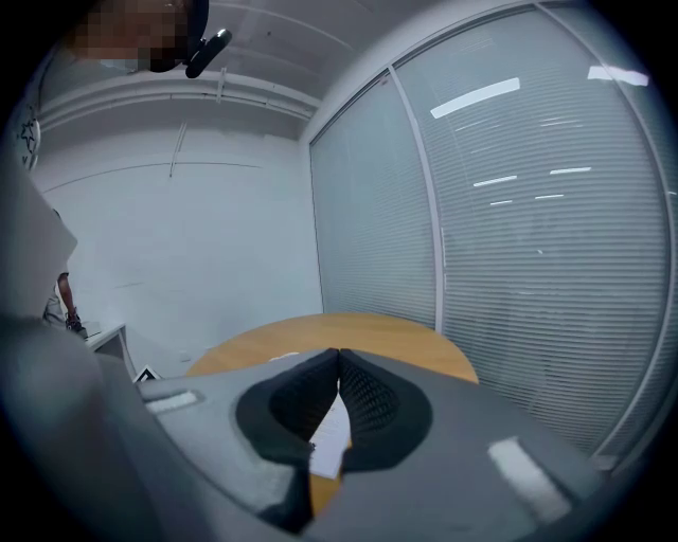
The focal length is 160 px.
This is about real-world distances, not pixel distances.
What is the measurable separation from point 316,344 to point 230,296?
3.535 ft

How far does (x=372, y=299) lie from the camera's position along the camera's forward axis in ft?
3.458

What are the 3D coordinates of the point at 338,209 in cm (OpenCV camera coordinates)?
(-1.6, -48.3, 124.3)

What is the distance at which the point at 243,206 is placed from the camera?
1.336 meters

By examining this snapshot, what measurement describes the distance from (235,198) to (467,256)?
181.3 centimetres

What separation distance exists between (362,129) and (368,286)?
1.132 m

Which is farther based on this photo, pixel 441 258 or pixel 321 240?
pixel 321 240

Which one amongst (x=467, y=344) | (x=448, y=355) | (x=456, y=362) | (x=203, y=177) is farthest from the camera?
(x=203, y=177)

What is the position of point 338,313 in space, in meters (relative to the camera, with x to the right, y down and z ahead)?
(-0.013, 0.289, 1.006)

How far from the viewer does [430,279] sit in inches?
28.82

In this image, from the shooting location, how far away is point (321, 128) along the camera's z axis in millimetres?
1268

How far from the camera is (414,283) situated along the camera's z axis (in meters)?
0.803

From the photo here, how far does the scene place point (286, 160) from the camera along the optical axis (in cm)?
159.4

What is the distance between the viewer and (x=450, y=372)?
0.357 meters

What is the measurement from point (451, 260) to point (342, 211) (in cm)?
85.0

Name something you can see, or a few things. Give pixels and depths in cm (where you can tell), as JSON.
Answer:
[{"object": "book", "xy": [334, 429]}, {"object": "table", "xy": [350, 329], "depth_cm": 74.8}]

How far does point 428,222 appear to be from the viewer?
71.0cm

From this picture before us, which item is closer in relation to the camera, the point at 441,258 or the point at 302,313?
the point at 441,258
